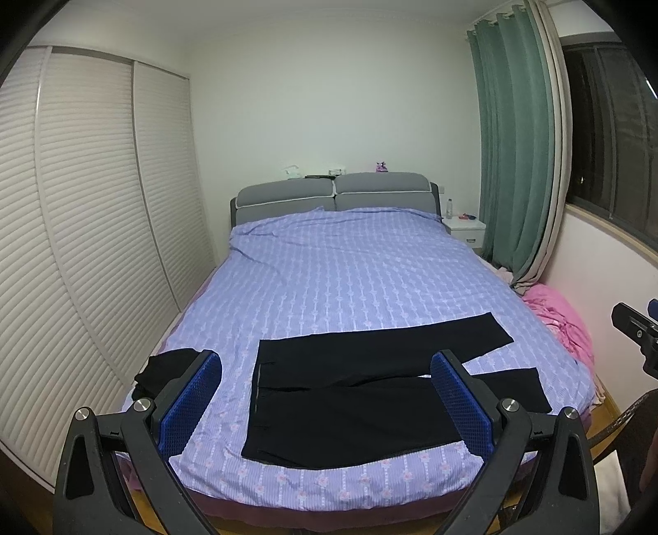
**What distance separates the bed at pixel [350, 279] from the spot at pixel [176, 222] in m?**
It comes to 1.72m.

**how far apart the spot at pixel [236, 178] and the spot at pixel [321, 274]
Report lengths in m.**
approx 1.68m

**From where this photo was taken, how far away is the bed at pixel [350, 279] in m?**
1.21m or so.

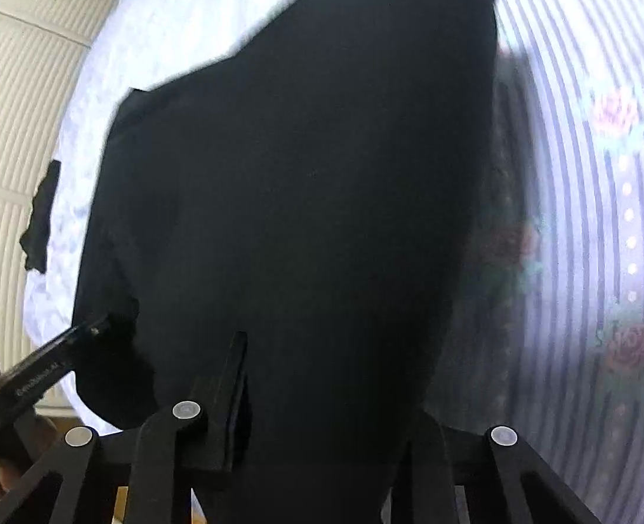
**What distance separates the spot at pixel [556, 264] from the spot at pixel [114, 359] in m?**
It comes to 0.27m.

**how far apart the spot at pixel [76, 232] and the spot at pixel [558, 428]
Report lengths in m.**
approx 0.62m

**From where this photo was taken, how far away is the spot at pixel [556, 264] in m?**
0.11m or so.

